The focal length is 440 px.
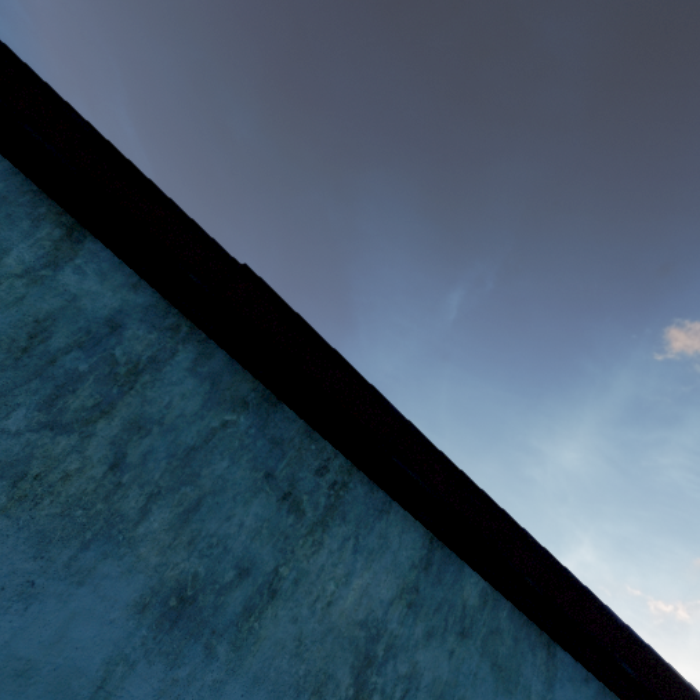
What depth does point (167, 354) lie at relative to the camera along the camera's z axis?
1.55 metres

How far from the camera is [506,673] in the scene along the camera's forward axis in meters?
1.83

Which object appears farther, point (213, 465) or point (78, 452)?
point (213, 465)

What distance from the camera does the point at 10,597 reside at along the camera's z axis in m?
1.22

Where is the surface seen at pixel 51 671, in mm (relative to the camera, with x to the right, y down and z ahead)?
(-748, 806, 1225)

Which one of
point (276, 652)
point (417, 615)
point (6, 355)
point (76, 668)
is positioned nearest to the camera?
point (76, 668)

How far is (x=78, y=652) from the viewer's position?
1.26 metres

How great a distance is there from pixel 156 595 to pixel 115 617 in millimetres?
106

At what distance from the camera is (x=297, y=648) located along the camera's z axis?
1.50 meters

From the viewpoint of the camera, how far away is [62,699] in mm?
1223

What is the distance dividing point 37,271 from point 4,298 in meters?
0.12

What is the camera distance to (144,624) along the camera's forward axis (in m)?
1.34

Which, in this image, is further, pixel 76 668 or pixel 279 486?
pixel 279 486

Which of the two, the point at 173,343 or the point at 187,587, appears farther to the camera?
the point at 173,343

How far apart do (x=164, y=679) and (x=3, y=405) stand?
2.91 ft

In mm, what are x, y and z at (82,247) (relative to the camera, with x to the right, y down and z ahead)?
(-888, -346, 1511)

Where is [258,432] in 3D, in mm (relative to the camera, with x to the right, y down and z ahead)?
(-320, 289, 1623)

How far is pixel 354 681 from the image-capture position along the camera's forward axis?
155 centimetres

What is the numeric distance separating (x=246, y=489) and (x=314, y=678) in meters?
0.63

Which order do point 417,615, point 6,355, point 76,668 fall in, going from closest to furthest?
point 76,668
point 6,355
point 417,615

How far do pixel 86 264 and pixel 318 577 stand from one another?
1315 mm

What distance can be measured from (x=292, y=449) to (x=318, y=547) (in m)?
0.35

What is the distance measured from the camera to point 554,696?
191 cm
